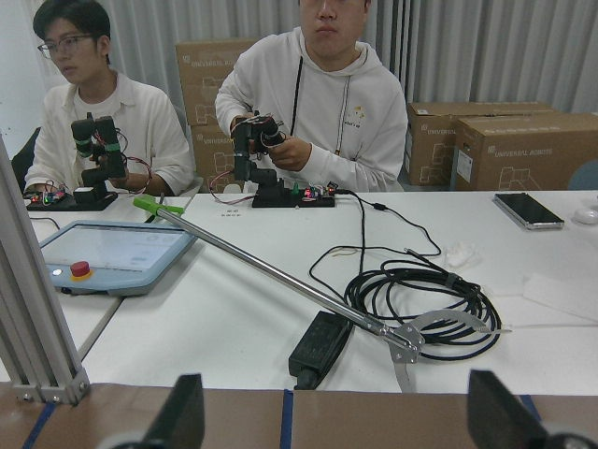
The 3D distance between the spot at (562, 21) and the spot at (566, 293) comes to 2890 millimetres.
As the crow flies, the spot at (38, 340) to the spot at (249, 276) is 389 millimetres.
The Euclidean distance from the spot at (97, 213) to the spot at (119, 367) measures 531 millimetres.
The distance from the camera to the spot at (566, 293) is 690 millimetres.
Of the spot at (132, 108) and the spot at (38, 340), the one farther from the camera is the spot at (132, 108).
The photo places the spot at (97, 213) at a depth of 1008 millimetres.
